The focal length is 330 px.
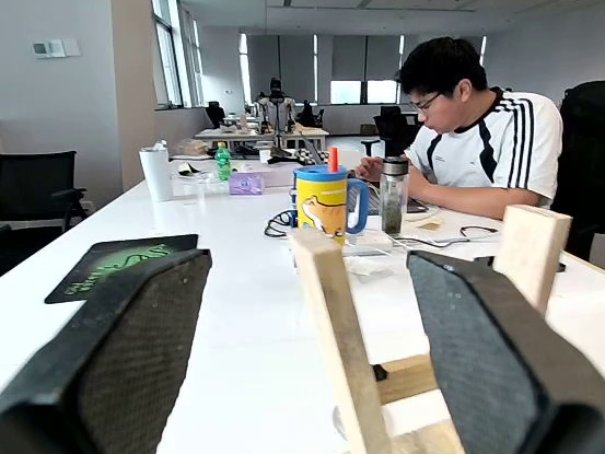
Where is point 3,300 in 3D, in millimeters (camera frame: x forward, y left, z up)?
(555, 502, -123)

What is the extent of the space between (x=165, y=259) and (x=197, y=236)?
75.9 cm

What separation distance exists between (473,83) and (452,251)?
0.523 meters

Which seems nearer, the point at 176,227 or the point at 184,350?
the point at 184,350

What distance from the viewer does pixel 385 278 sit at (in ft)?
1.984

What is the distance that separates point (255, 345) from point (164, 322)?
395 mm

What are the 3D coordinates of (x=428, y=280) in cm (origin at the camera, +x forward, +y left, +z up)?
(8.3, -3.2, -1.4)

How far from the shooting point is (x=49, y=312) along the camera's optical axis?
52.3 centimetres

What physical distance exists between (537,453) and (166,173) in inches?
45.94

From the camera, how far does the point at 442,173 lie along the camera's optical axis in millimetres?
1085

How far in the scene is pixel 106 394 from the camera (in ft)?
0.180

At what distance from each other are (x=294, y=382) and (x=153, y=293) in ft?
1.160

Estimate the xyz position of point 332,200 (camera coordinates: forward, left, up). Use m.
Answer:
(0.515, -0.046, 0.041)

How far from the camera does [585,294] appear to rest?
0.539 metres

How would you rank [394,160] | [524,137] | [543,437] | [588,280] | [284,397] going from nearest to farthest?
[543,437] → [284,397] → [588,280] → [394,160] → [524,137]

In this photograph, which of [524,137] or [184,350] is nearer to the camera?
[184,350]

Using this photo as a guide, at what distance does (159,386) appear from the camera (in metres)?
0.070

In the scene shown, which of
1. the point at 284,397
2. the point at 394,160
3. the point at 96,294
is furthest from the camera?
the point at 394,160

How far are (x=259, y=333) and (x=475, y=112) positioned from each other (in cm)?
88.2

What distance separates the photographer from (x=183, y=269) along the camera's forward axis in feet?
0.269

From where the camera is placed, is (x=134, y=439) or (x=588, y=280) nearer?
(x=134, y=439)

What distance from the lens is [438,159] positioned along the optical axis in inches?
43.05

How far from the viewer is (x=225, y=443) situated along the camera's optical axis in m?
0.312
